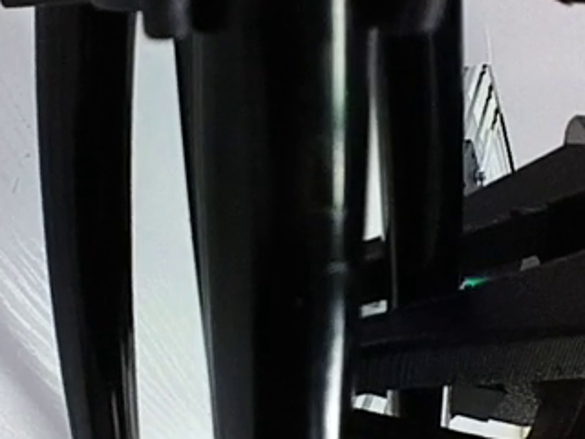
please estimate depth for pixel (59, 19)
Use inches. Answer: 2.8 inches
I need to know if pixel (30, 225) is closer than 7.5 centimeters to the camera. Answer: nope
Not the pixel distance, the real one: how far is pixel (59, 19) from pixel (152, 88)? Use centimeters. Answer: 16.2 centimeters
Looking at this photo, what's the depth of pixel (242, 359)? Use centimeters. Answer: 6.2 centimeters
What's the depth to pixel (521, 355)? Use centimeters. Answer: 8.5 centimeters
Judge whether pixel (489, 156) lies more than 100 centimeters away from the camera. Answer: nope
